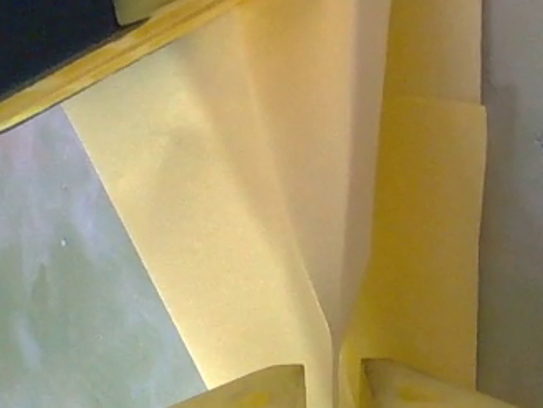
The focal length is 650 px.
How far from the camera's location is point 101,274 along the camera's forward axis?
15.1 centimetres

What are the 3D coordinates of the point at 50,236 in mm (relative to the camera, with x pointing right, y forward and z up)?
(-55, 166, -8)

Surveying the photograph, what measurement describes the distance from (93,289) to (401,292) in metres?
0.088

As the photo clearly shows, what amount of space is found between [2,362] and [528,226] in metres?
0.170

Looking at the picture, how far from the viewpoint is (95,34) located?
0.210 ft

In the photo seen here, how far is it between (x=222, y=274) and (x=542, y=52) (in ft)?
0.220

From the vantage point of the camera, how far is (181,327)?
12.9 cm

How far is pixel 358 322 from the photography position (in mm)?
96

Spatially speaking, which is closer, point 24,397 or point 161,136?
point 161,136

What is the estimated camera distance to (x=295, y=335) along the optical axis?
106mm

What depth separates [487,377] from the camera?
0.085 meters

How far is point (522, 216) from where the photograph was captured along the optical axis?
77 millimetres

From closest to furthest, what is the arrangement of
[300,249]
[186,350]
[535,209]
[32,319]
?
[535,209] → [300,249] → [186,350] → [32,319]

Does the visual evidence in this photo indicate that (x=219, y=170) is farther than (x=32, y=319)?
No

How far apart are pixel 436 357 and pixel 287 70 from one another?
0.047m

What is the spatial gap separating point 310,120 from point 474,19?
0.030 meters

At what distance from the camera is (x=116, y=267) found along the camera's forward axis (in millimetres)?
146

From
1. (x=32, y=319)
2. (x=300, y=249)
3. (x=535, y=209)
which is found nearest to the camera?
(x=535, y=209)

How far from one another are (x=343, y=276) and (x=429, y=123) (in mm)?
27

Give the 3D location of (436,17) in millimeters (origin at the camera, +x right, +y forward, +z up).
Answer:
(21, 80, 24)

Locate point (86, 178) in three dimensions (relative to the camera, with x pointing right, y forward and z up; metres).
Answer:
(-0.042, 0.150, 0.006)

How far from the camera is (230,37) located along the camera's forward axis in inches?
4.20
